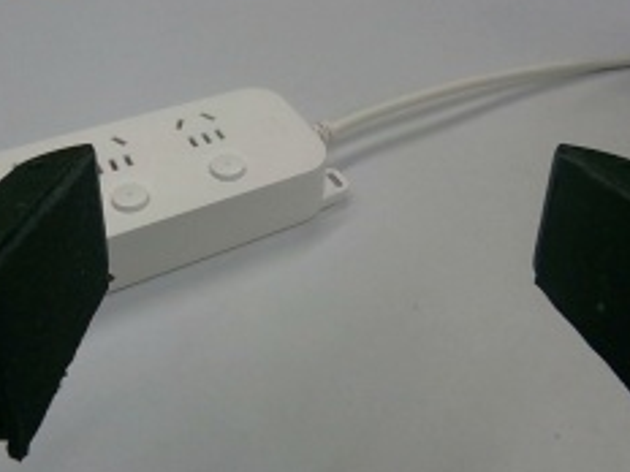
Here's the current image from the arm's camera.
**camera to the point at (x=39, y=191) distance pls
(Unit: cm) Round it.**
That's 9 centimetres.

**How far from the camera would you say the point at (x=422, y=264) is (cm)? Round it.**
The point at (x=422, y=264) sits about 27 centimetres away.

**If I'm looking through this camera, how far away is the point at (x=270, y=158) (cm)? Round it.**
Somewhere near 25 centimetres.

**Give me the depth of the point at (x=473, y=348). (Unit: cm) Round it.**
24 centimetres or so.

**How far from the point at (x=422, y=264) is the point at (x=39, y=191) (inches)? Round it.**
approx 8 inches

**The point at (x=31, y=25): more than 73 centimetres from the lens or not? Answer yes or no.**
no

